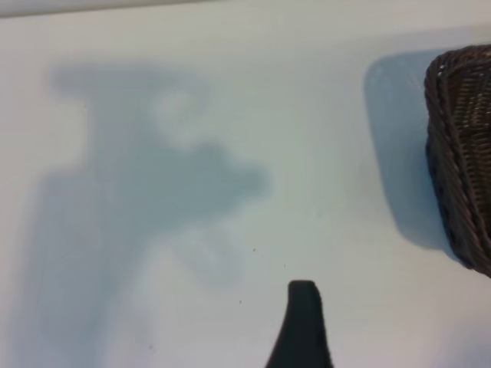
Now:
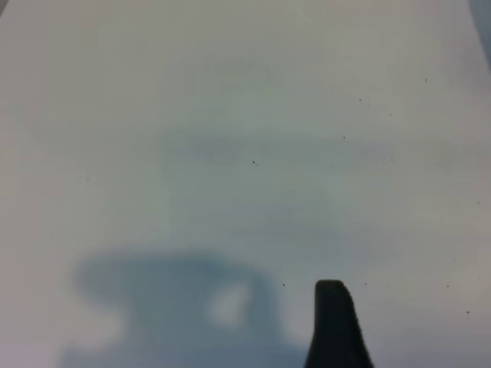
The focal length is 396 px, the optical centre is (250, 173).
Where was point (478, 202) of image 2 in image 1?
out of view
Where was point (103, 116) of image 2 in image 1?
out of view
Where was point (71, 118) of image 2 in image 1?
out of view
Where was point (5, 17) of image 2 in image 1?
out of view
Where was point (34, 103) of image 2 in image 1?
out of view
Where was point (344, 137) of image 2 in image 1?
out of view
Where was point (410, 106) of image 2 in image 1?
out of view
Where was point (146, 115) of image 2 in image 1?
out of view
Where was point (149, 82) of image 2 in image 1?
out of view
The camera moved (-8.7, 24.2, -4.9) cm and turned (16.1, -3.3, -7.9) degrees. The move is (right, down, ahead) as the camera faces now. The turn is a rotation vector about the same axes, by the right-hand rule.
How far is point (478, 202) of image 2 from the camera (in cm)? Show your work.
In image 1: out of view, so can't triangulate
Estimated depth ≈ 22.8 cm
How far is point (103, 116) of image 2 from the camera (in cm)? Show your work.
In image 1: out of view, so can't triangulate
Estimated depth ≈ 23.2 cm
